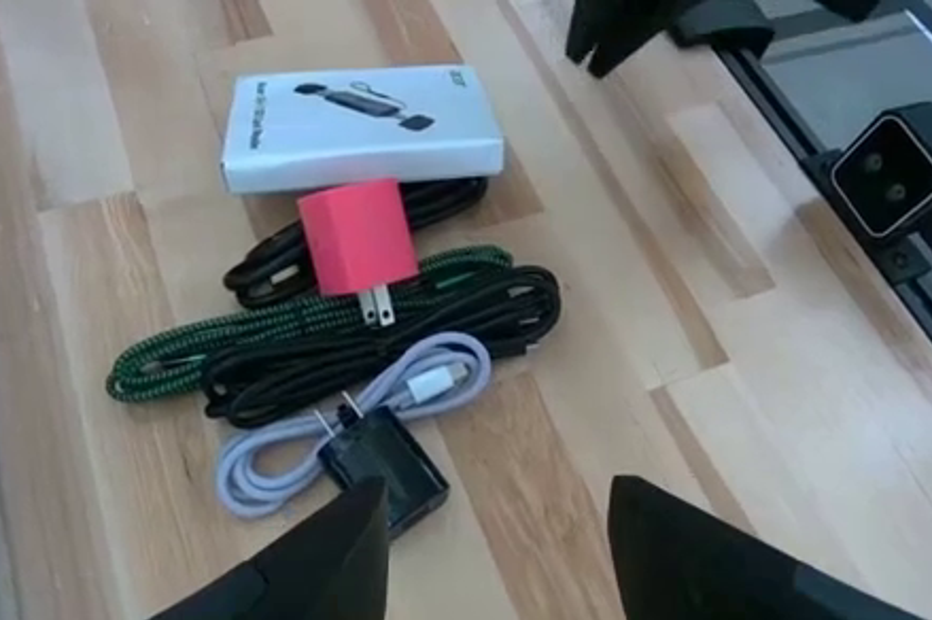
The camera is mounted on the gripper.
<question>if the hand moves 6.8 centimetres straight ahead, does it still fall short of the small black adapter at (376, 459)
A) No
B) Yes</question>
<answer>B) Yes</answer>
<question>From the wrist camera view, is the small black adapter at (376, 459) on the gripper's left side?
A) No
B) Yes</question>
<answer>B) Yes</answer>
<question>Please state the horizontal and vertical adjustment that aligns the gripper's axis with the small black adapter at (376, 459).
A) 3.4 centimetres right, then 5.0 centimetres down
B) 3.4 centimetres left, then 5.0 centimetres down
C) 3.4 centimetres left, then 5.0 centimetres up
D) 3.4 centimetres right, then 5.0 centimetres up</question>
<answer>B) 3.4 centimetres left, then 5.0 centimetres down</answer>
